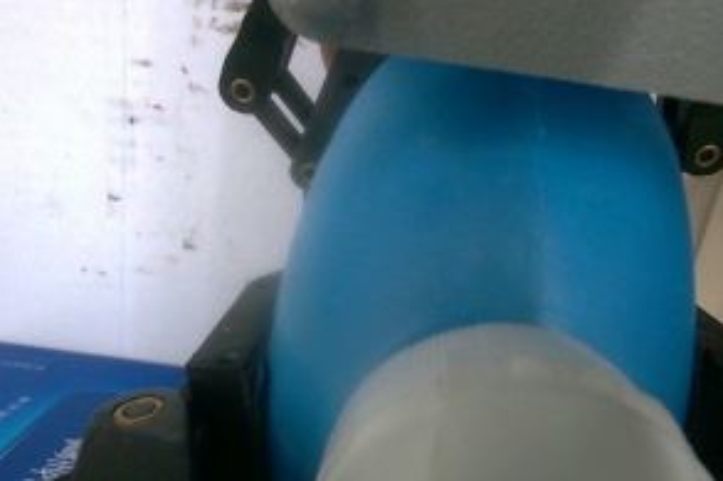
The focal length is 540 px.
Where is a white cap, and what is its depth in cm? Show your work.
Pixel: (507, 457)
Endpoints: (329, 445), (687, 445)
Size in pixels = 687 - 329 = 358 px
Physical size ~ 3.6 cm
Distance = focal length * physical size / size in pixels = 540 * 3.6 / 358 = 5.4 cm
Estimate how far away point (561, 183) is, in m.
0.069
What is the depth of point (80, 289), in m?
0.322
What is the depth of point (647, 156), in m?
0.075
